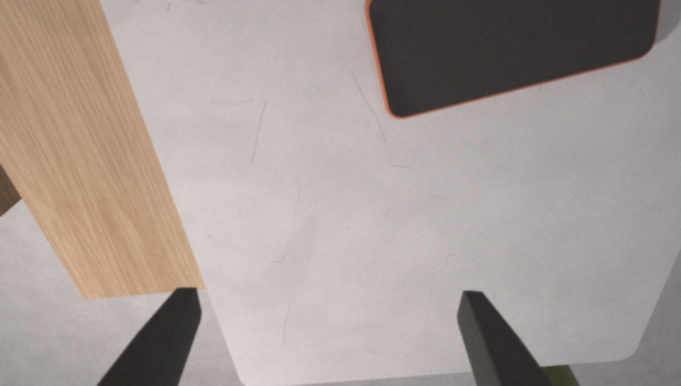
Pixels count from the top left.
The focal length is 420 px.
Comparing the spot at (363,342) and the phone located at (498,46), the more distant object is the spot at (363,342).
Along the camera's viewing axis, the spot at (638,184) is 285 mm out.
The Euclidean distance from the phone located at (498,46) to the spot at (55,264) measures 1373 mm.
